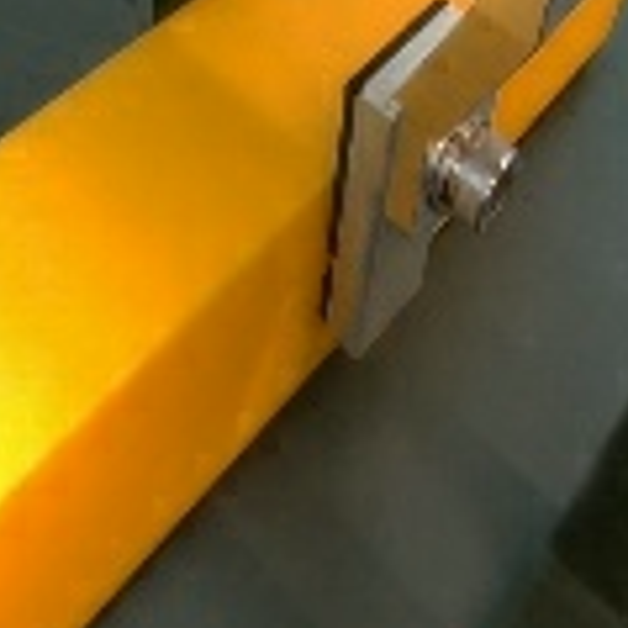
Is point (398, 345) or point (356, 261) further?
point (398, 345)

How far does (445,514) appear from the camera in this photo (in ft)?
0.47

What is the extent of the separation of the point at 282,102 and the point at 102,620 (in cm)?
6.5

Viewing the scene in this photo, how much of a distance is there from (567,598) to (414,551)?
0.079 ft

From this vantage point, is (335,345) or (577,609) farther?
(335,345)

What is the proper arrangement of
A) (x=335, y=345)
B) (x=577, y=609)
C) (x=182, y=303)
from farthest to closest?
1. (x=335, y=345)
2. (x=577, y=609)
3. (x=182, y=303)

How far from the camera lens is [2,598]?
94 mm

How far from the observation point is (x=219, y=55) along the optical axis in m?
0.13

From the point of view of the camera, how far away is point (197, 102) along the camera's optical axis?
0.12 m

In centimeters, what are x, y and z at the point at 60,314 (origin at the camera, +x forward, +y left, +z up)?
(9.9, 3.1, 0.0)

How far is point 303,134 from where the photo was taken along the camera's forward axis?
0.402 feet

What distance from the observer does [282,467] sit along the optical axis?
0.468ft

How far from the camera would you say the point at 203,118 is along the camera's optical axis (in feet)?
0.40

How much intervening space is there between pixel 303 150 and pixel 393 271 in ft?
0.07

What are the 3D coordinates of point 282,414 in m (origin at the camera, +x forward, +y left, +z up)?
(0.148, 0.006, -0.014)

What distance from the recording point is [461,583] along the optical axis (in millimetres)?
137

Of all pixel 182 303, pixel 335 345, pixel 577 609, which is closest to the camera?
pixel 182 303

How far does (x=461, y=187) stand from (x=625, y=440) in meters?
0.04

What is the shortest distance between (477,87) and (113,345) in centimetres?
5.6

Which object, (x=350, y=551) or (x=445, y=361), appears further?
(x=445, y=361)

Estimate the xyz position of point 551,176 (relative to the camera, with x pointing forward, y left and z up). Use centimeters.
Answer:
(18.9, -5.2, 2.2)

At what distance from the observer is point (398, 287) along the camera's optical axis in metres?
0.13

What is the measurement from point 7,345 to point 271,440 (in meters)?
0.06
